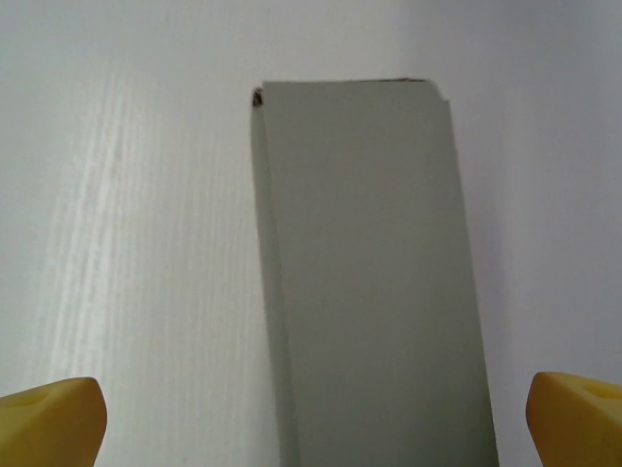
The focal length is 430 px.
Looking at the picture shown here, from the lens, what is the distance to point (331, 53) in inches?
7.73

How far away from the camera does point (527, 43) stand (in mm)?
205

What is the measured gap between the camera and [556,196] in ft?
0.648

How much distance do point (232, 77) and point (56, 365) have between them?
143mm

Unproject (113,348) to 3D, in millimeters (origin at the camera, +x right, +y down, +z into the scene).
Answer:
(-81, 47, 174)

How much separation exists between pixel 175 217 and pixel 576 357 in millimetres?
188

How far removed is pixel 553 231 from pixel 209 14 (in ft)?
0.611

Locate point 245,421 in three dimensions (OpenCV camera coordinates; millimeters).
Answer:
(-27, 77, 175)

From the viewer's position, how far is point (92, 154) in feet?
0.598

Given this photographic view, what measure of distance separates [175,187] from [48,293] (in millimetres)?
67

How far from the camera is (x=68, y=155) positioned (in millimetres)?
181

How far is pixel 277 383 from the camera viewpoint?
0.583 feet

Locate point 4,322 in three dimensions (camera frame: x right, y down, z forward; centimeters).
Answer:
(-12.4, 3.6, 17.1)

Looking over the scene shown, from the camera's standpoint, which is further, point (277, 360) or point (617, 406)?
point (277, 360)

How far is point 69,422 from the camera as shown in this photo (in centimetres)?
8.3

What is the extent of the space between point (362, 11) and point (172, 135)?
0.106 metres

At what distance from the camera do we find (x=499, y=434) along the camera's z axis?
183 mm

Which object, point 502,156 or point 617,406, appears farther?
point 502,156

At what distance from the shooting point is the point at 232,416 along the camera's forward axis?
17.5cm
